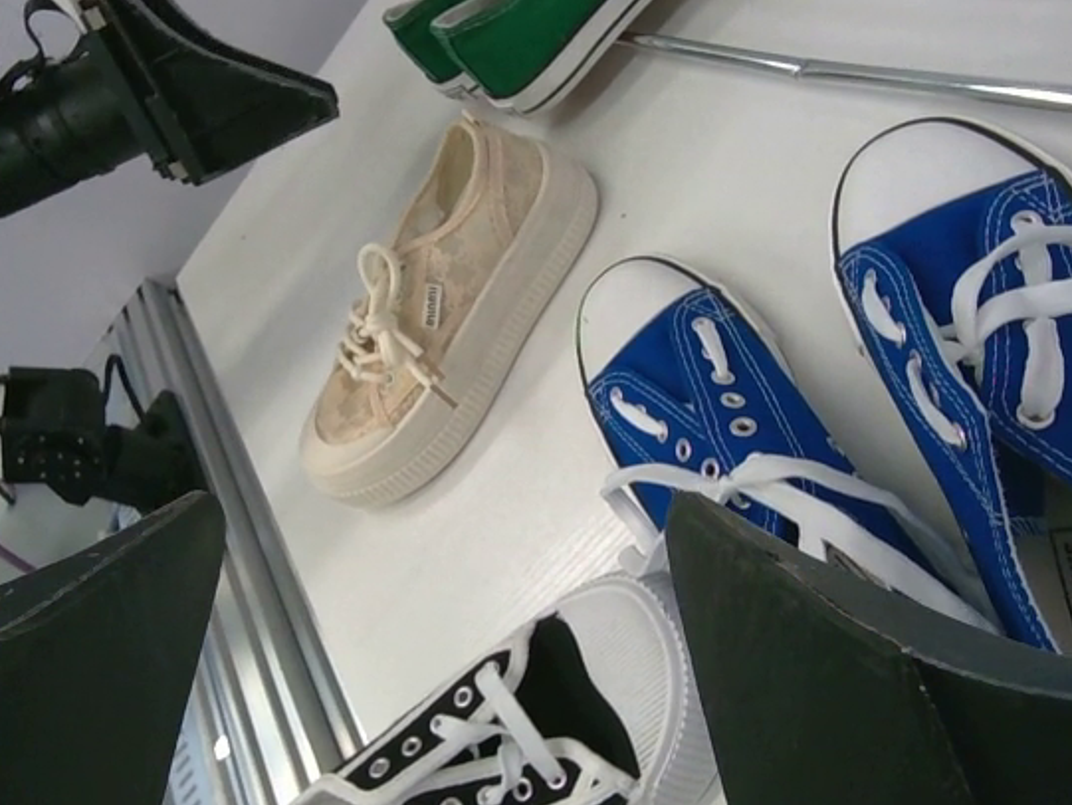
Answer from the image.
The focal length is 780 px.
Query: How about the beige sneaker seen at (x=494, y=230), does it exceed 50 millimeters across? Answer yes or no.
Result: yes
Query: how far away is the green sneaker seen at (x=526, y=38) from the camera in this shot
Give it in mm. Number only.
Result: 444
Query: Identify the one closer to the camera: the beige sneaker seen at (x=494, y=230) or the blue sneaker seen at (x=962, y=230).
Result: blue sneaker
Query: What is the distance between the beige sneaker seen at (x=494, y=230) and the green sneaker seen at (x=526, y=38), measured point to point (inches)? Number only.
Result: 4.7
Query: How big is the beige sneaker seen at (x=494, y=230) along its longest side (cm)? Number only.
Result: 23.7
